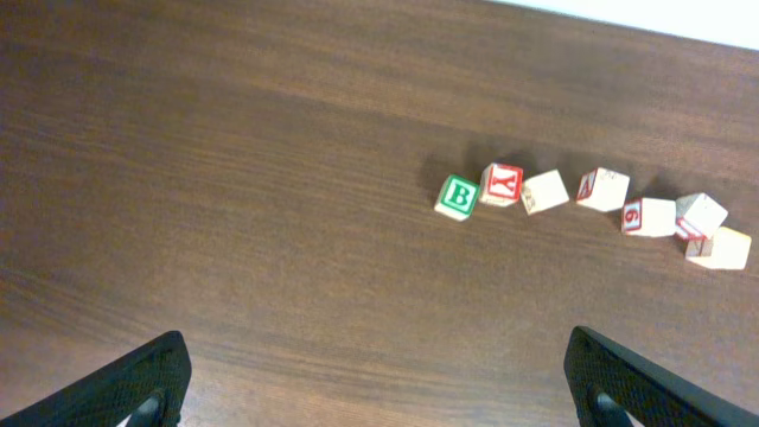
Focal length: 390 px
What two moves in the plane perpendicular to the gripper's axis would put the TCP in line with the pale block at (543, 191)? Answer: Right 149 mm and down 63 mm.
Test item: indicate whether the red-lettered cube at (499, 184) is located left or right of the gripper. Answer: Right.
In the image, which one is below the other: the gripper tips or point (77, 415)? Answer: Point (77, 415).
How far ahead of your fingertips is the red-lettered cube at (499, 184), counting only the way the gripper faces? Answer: 257 mm.
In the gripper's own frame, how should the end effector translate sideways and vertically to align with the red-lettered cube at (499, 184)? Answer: Right 109 mm and down 58 mm.
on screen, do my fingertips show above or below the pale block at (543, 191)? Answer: Below.
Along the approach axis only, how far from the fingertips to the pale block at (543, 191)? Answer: 254 mm.
